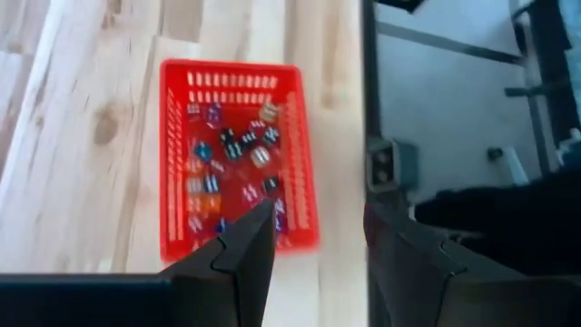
Operator: Horizontal and vertical move so the jaws point at the red slotted plastic basket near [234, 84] in cm? Leave out the unit. Use signs: + is left and down.
Robot: 6.3, -3.4
Operator: How far apart are the fingertips and the small multicoloured dice near [259, 155] in cm? Leave out the unit.
Robot: 17.3
Operator: How far is the red slotted plastic basket from me, looking through this camera in cm? Leave out the unit.
Robot: 26.4
